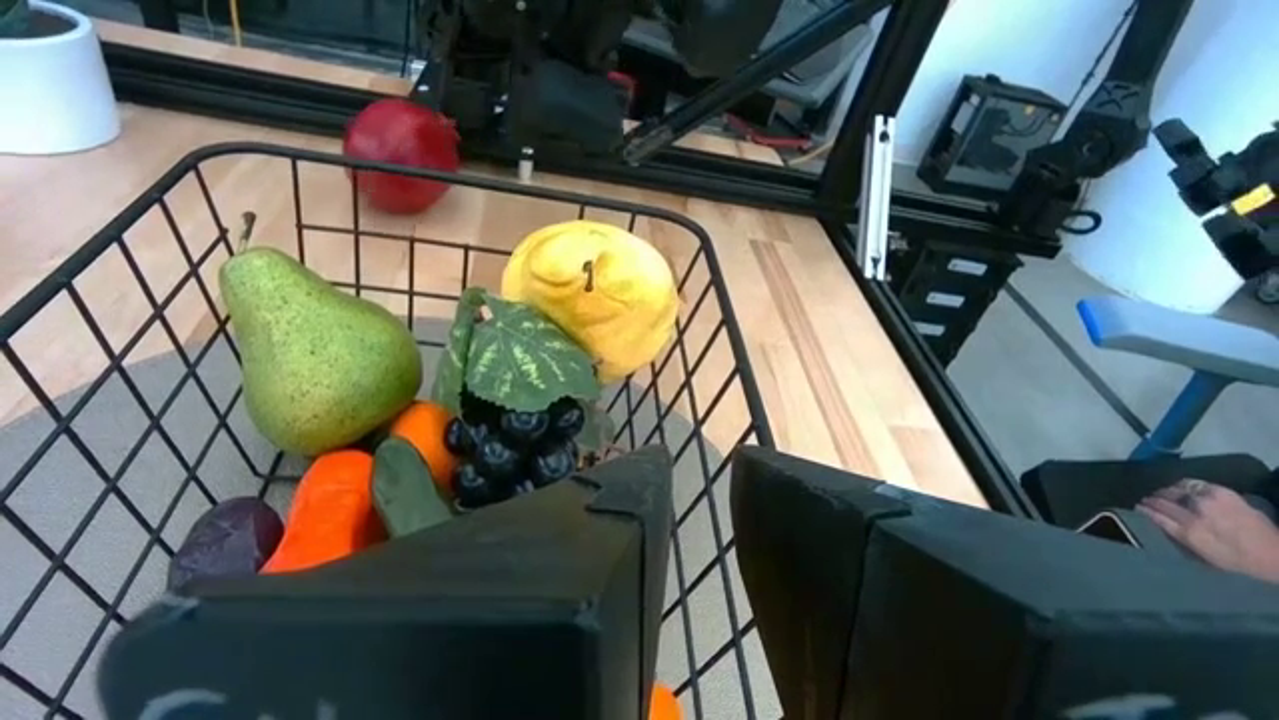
I need the 3D location of the pear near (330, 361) in the camera's coordinate frame (x right, y down, z forward). What is it in m?
Answer:
[-0.122, -0.002, 0.249]
